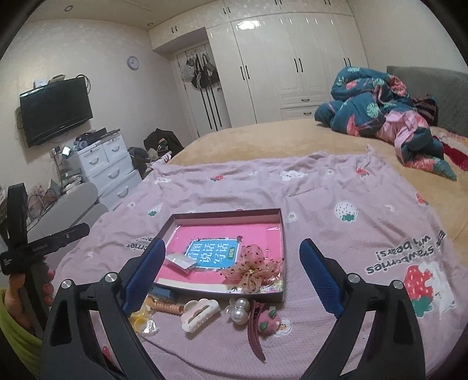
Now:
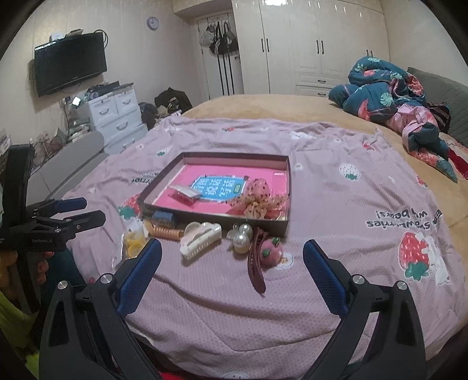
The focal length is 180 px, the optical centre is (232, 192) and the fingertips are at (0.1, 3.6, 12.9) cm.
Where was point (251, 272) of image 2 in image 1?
[252, 342]
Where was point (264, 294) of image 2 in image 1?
[265, 361]
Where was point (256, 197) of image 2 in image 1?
[251, 265]
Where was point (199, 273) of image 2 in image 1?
[203, 345]
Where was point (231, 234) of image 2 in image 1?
[228, 308]
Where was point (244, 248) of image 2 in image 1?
[243, 321]
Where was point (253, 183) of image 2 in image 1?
[246, 249]
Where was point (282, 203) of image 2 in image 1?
[278, 268]
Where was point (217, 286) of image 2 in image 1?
[221, 356]
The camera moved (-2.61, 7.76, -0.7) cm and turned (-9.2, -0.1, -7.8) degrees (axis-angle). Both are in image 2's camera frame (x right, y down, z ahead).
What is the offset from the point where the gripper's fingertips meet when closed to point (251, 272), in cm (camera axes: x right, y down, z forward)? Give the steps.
Match in image 1: (252, 342)
Lens distortion: too large to triangulate
Estimated depth ≈ 23.4 cm
Right of the camera ≈ 2.8 cm
Down from the camera ≈ 11.3 cm
From the fingertips = (right, down, depth) - fingertips = (2.8, 11.3, 23.4) - (0.1, 3.6, 12.9) = (2.7, 7.7, 10.5) cm
Between the fingers? no
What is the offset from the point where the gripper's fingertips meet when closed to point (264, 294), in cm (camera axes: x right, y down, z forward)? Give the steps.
Match in image 1: (265, 361)
Lens distortion: too large to triangulate
Estimated depth ≈ 20.9 cm
Right of the camera ≈ 4.3 cm
Down from the camera ≈ 13.7 cm
From the fingertips = (right, down, depth) - fingertips = (4.3, 13.7, 20.9) - (0.1, 3.6, 12.9) = (4.2, 10.1, 8.0) cm
Between the fingers? no
